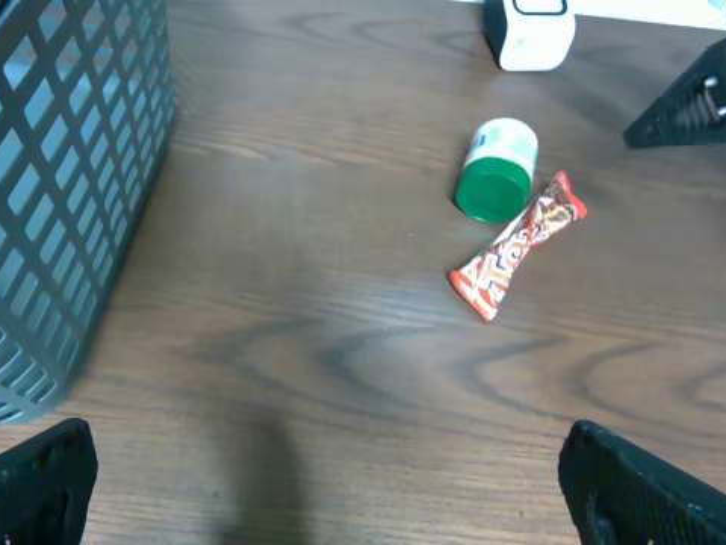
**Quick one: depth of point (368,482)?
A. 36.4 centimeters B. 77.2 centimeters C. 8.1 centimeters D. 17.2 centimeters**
A

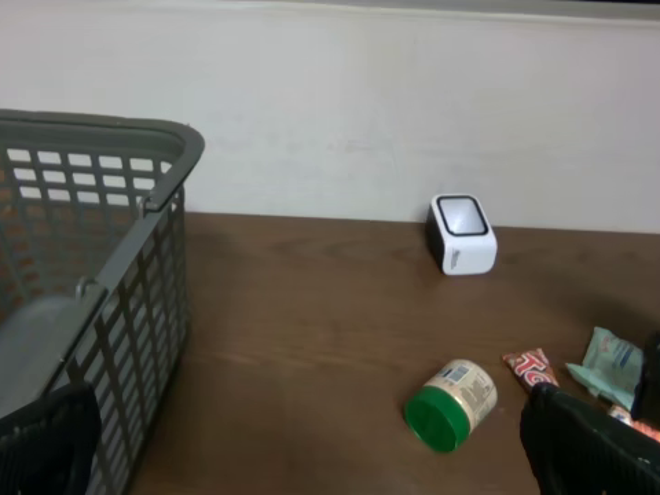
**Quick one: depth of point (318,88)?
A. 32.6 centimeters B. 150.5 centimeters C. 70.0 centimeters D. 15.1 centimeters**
C

